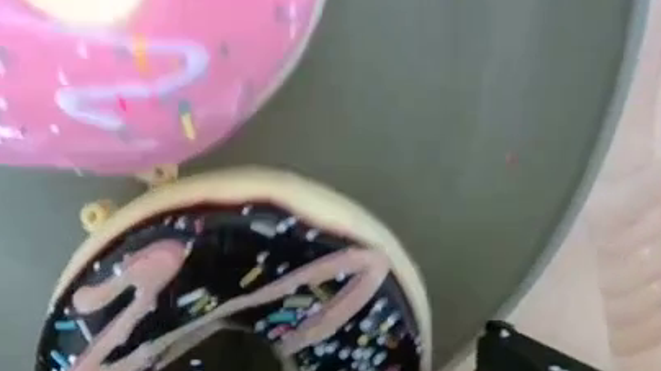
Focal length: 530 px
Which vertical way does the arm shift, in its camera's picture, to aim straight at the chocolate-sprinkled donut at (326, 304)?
Up.
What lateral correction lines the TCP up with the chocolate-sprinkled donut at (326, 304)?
8 mm to the left.
